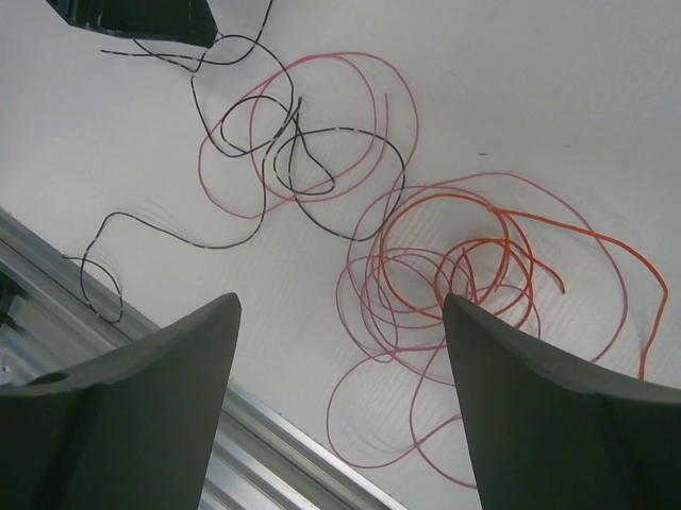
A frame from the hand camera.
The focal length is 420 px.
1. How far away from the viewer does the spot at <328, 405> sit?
0.300 metres, roughly.
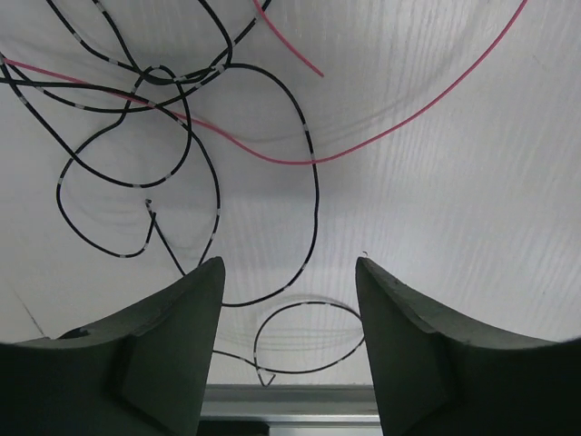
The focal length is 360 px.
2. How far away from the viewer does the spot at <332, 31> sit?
0.121 metres, roughly.
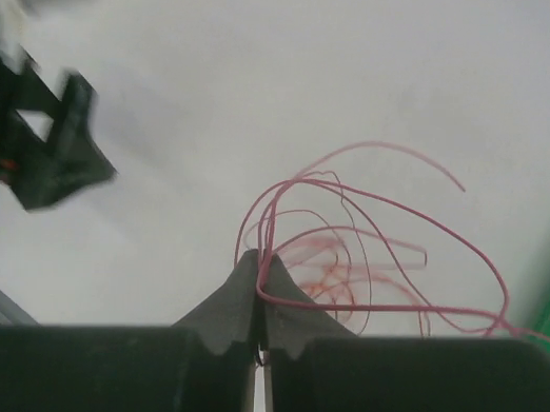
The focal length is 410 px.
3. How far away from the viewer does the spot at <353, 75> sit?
0.512 metres, roughly.
